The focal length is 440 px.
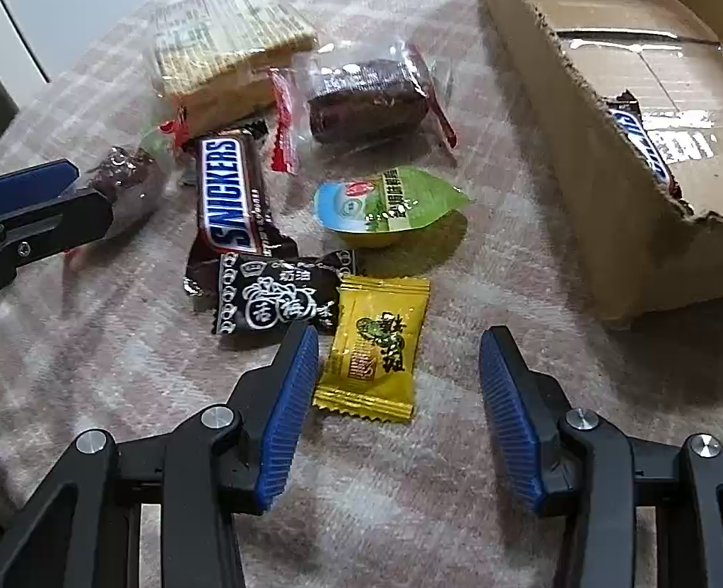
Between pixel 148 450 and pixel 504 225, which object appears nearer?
pixel 148 450

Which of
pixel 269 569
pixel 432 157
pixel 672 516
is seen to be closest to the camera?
pixel 672 516

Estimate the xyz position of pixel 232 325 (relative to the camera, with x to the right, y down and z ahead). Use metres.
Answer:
(-0.041, 0.011, 0.134)

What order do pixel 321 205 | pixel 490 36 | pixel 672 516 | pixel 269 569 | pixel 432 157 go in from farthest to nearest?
pixel 490 36 → pixel 432 157 → pixel 321 205 → pixel 269 569 → pixel 672 516

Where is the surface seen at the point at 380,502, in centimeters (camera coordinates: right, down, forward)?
(0.4, 5.8, 11.0)

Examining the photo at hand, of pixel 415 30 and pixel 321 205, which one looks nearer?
pixel 321 205

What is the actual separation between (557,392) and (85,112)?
311 millimetres

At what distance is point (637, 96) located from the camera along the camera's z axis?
0.16m

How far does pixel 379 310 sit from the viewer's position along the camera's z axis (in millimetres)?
129

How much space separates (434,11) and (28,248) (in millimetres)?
246

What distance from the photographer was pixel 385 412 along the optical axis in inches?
4.71

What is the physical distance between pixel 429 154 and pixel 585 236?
0.07m

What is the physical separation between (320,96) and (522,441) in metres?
0.14

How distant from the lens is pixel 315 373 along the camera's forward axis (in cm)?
11.8

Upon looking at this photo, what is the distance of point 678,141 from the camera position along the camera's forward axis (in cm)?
14.3

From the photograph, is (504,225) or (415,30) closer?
(504,225)

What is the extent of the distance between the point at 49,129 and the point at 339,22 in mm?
221

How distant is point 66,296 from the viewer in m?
0.16

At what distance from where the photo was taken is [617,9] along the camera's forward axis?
0.19 m

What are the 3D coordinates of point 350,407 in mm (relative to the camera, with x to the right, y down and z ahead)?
(-3, 32, 122)

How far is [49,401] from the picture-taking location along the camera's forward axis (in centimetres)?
14.0

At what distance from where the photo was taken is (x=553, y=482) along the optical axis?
2.67 inches

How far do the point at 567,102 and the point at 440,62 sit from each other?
11.3 cm
